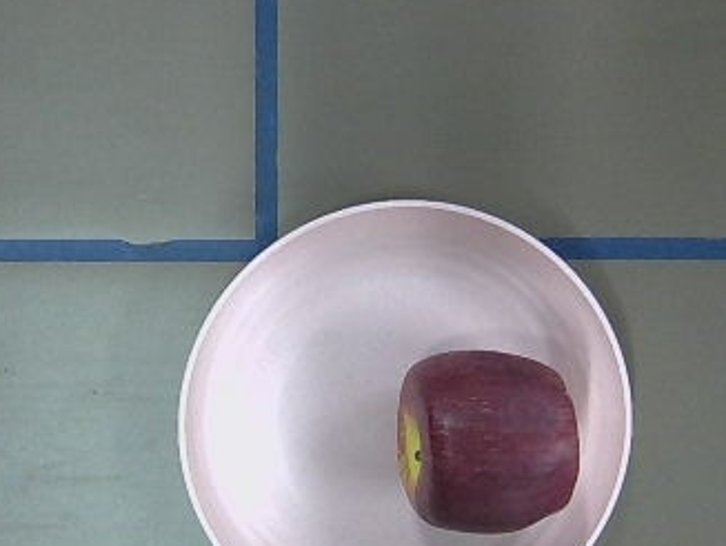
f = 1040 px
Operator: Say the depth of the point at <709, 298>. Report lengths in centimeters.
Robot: About 47.3 cm from the camera.
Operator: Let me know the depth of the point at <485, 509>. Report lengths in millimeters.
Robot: The point at <485, 509> sits about 395 mm away.
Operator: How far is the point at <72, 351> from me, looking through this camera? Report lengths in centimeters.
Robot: It's about 45.8 cm away.
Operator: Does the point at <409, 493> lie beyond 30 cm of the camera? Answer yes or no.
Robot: yes
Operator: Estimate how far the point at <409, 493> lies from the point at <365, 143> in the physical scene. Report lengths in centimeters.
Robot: It's about 15.3 cm.
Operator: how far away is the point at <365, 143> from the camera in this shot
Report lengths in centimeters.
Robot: Around 46.0 cm.
